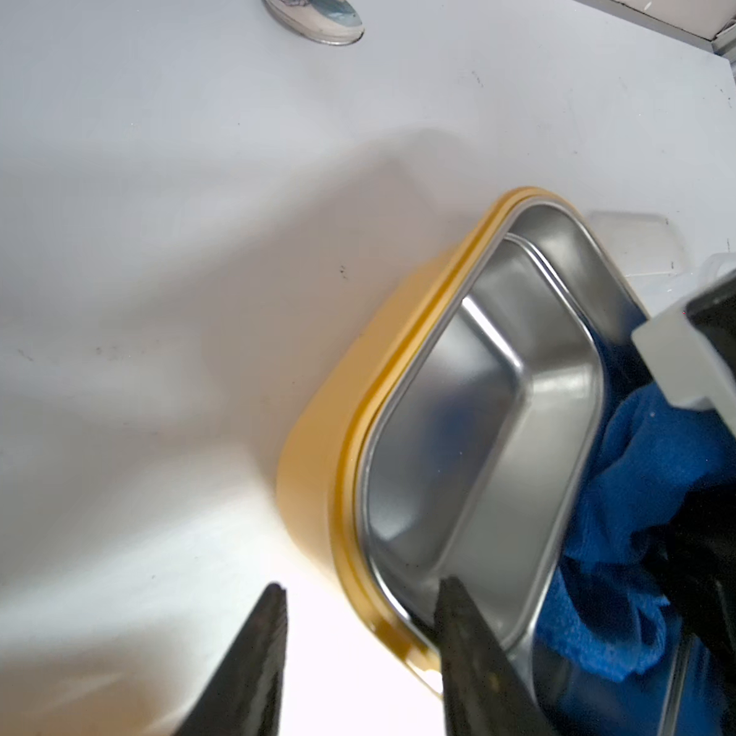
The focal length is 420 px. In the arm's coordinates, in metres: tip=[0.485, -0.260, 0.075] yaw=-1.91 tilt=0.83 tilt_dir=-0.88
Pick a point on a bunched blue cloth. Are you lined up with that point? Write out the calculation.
Bunched blue cloth: pixel (664, 462)
Spot straight below the gripper: (357, 598)
Gap right in the picture ≈ 0.105 m
Gap up in the picture ≈ 0.029 m
Picture right, in the arm's axes = (cos(yaw), sin(yaw)) = (cos(-1.91), sin(-1.91)) = (-0.333, -0.943)
Picture up, in the arm's axes = (-sin(yaw), cos(yaw)) = (0.943, -0.333)
Move = gap right × picture right + gap up × picture up = 0.105 × (-0.333, -0.943) + 0.029 × (0.943, -0.333) = (-0.008, -0.109) m
New position = tip + move = (0.485, -0.260) + (-0.008, -0.109) = (0.477, -0.369) m
Length of the move = √((-0.008)² + (-0.109)²) = 0.109 m
Lined up (within 0.02 m)? 0.109 ≥ 0.02, so no
